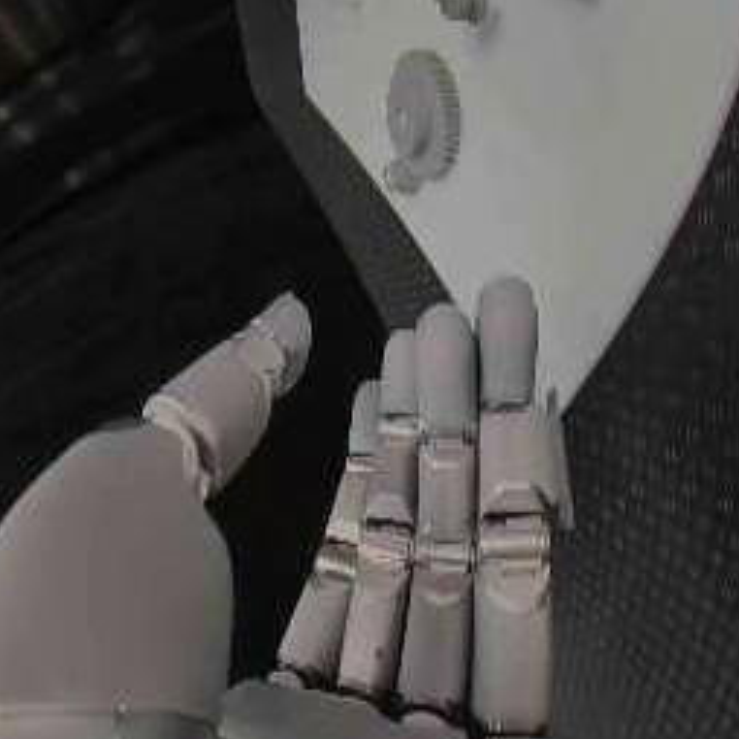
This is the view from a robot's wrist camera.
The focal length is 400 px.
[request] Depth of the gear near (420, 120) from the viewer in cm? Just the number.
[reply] 21.4
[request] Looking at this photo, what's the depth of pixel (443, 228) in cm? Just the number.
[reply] 26.1
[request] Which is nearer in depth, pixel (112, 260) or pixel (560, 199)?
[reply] pixel (560, 199)
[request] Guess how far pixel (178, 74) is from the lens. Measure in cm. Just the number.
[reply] 108.5
